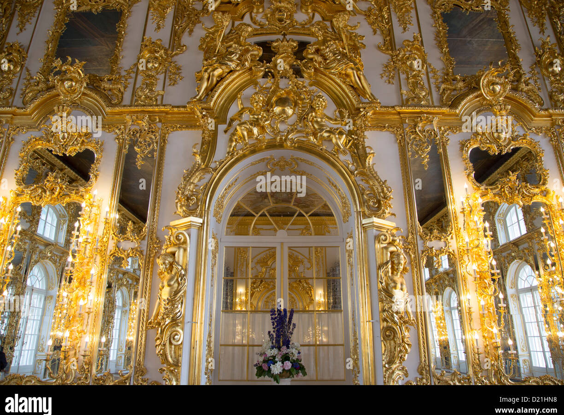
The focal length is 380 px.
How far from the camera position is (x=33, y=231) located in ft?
19.5

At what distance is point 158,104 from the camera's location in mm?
6550

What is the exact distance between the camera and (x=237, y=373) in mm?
6090

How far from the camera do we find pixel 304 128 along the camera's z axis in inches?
253

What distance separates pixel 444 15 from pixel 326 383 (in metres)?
7.11

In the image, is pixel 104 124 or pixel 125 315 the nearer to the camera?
pixel 125 315

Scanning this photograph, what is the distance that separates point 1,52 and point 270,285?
6.53 metres

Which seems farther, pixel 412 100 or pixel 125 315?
pixel 412 100

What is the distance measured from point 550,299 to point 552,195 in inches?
65.5

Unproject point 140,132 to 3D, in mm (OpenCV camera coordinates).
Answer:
(-2407, -1279, 6427)

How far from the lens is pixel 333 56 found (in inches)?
260

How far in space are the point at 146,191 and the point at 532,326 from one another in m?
6.10

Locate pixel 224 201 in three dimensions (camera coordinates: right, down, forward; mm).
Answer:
(-1009, -110, 6661)

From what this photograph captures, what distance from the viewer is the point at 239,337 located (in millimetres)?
6248

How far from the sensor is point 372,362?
5.29 m

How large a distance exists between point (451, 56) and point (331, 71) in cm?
235

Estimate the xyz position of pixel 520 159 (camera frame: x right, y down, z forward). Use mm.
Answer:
(3974, -794, 6316)

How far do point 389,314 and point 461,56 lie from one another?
195 inches

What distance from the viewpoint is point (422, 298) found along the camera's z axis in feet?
18.1

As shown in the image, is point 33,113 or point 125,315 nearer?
point 125,315

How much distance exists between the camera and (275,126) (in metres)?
6.39
